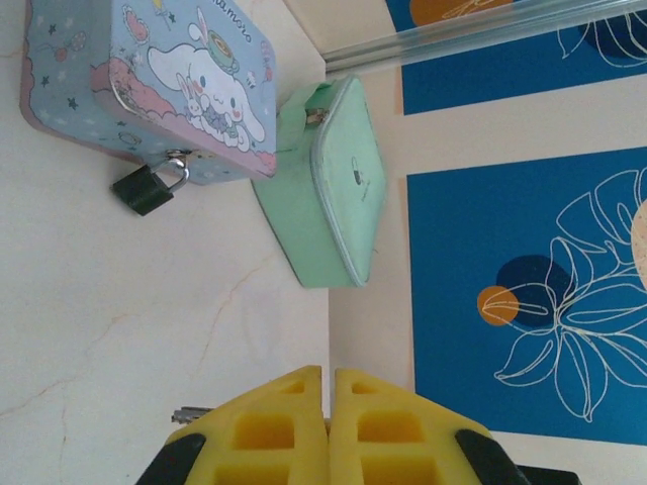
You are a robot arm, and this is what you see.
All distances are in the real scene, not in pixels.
Prompt: How distant is pixel (417, 408) from pixel (197, 55)? Tell me briefly.
Response: Close to 268 millimetres.

Prompt: Say the depth of pixel (455, 218). Tell me briefly.
Response: Maybe 664 millimetres.

Prompt: Give the depth of pixel (417, 408) relative to the camera. Tell me briefly.
Response: Roughly 71 millimetres from the viewpoint.

Prompt: How far does the camera sit from pixel (67, 429)? Tell me briefly.
Response: About 241 millimetres from the camera.

